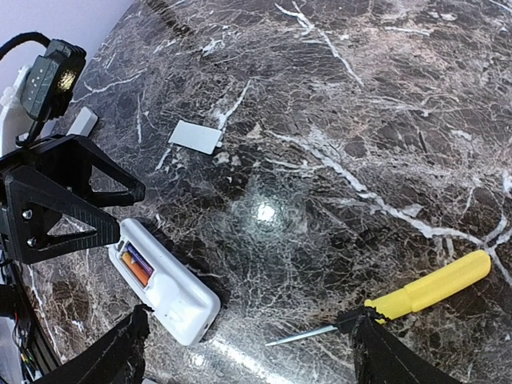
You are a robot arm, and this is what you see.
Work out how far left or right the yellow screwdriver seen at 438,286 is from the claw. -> Something like 104 mm to the right.
